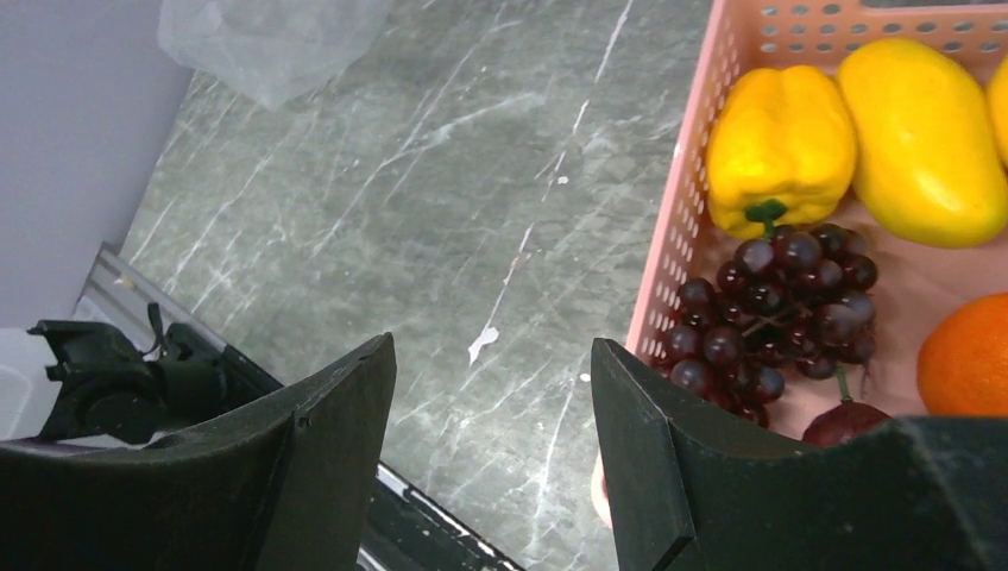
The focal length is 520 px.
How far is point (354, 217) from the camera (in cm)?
46.1
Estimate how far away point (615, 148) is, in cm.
36.5
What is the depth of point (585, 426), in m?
0.34
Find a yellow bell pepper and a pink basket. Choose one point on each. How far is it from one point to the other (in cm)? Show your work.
Yellow bell pepper: pixel (782, 148), depth ≈ 25.1 cm
Pink basket: pixel (764, 32), depth ≈ 29.8 cm
Gap across the image ≈ 8.1 cm
Depth gap = 29.8 − 25.1 = 4.7 cm
Total distance = √(gap across the image² + depth gap²) = √(8.1² + 4.7²) = 9.4 cm
